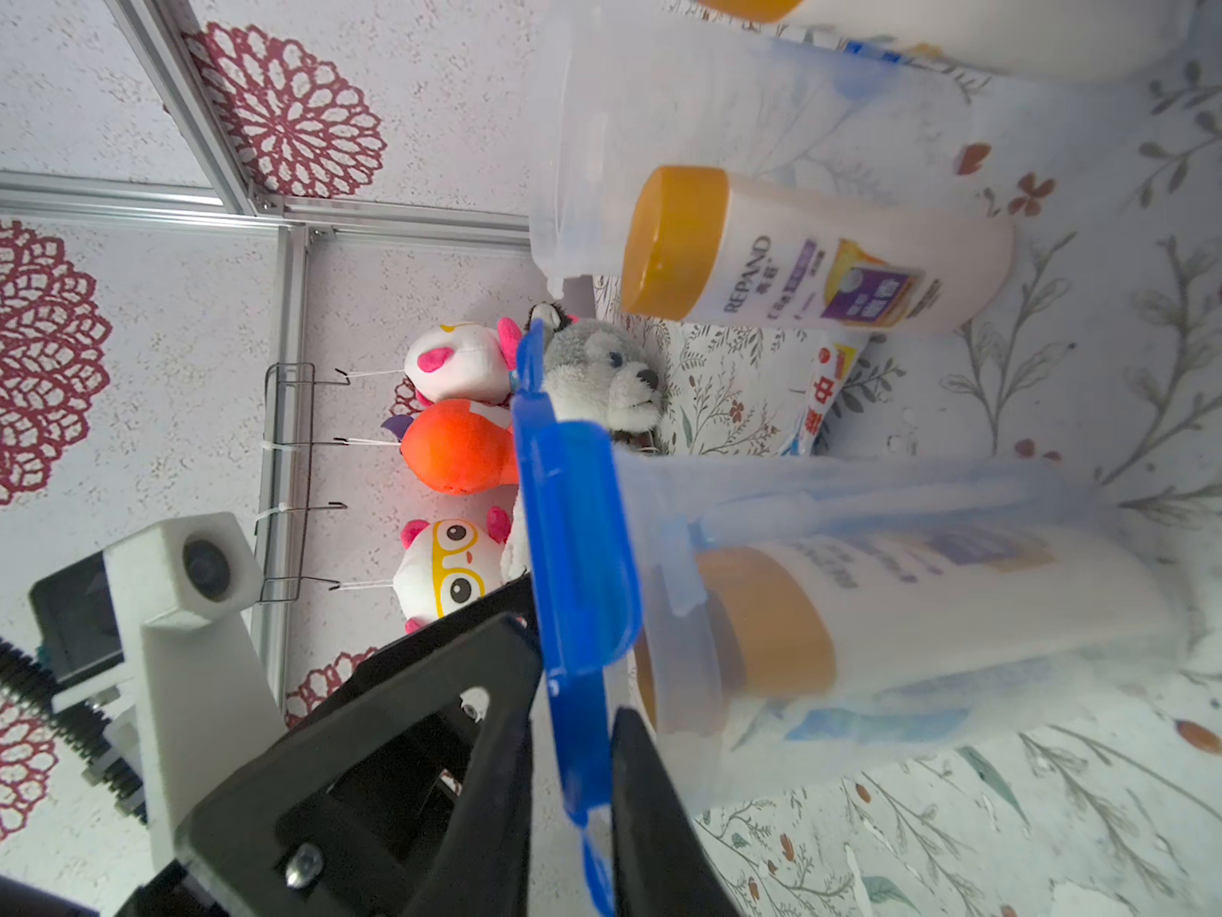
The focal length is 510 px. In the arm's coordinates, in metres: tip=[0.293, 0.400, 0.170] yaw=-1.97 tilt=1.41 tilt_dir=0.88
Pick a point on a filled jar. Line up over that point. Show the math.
Filled jar: pixel (915, 604)
Spot straight below the gripper: (967, 694)
Gap right in the image ≈ -0.003 m
Gap up in the image ≈ 0.018 m
Image right, in the arm's axes = (cos(yaw), sin(yaw)) = (cos(-1.97), sin(-1.97)) = (-0.389, -0.921)
Image up, in the arm's axes = (-sin(yaw), cos(yaw)) = (0.921, -0.389)
Move = gap right × image right + gap up × image up = -0.003 × (-0.389, -0.921) + 0.018 × (0.921, -0.389) = (0.018, -0.004) m
New position = tip + move = (0.293, 0.400) + (0.018, -0.004) = (0.311, 0.396) m
Length of the move = √(0.018² + (-0.004)²) = 0.018 m
Already lined up (within 0.02 m)? 0.018 < 0.02, so yes
